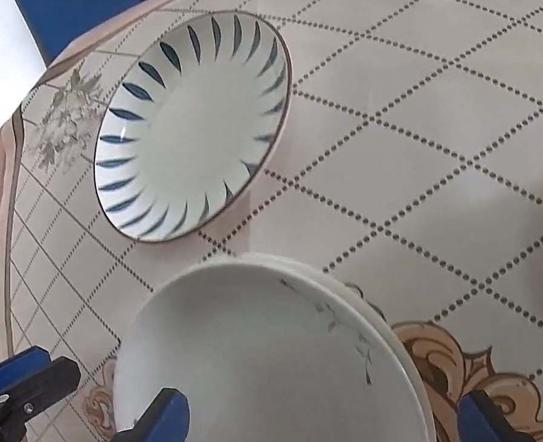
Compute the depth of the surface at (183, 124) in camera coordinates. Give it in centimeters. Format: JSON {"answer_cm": 28.2}
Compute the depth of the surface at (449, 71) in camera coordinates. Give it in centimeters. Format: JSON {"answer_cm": 19.7}
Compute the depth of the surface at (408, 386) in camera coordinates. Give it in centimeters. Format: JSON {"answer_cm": 13.8}
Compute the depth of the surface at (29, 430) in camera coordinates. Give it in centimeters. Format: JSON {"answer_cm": 36.2}
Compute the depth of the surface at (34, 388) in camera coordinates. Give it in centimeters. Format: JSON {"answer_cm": 13.5}
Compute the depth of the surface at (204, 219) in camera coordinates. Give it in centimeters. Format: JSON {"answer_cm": 21.8}
